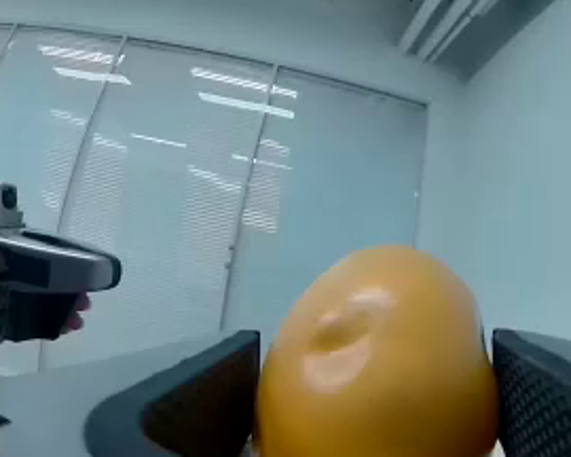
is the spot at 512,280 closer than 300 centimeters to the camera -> yes
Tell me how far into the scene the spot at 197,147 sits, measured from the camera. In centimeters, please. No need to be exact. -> Roughly 207 centimeters from the viewpoint.
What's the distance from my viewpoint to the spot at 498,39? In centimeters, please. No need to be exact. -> That's 161 centimeters.
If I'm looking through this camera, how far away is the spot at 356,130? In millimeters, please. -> Maybe 2057 millimeters.
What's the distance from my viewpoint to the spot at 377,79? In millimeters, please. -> Depth: 2078 millimeters.
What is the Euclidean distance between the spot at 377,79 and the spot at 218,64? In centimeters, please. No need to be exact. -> Close to 114 centimeters.
